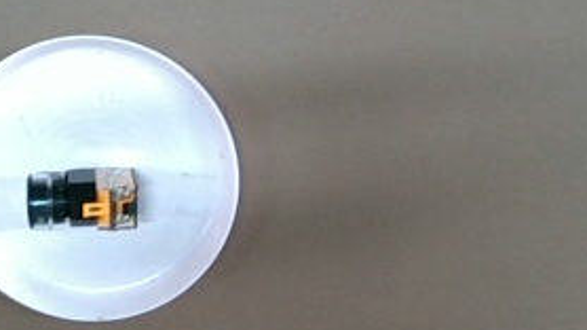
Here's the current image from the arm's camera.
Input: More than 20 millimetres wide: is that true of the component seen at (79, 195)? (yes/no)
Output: Yes.
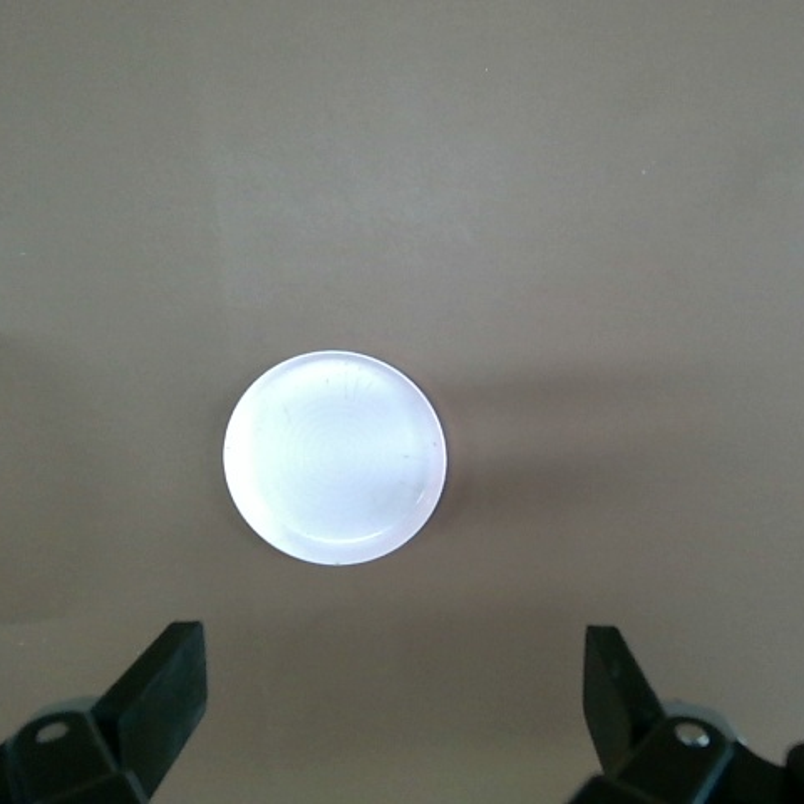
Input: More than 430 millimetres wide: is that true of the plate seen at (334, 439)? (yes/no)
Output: No.
